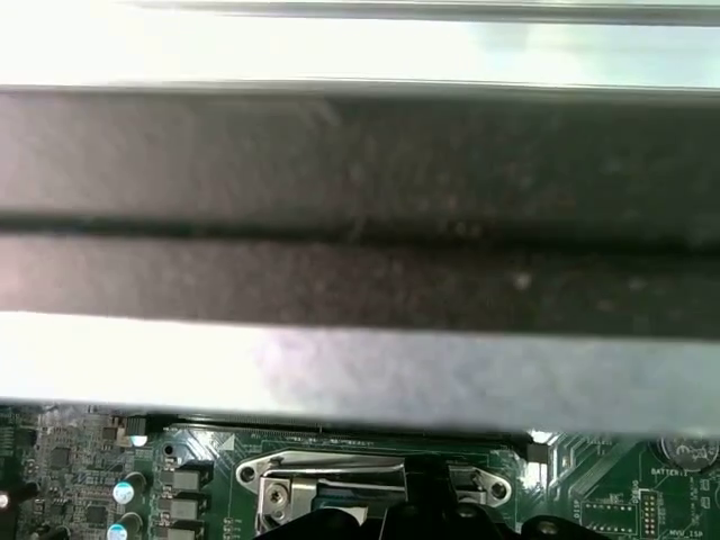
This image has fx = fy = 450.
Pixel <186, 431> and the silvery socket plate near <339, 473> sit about 0.061 m from each other.
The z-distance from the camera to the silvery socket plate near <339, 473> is 0.164 m.
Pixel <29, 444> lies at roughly 0.174 m from the camera.
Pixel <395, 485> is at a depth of 0.164 m.
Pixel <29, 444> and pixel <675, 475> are 0.246 m apart.
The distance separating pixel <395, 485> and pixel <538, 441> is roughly 0.054 m.
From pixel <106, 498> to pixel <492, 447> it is 0.148 m.
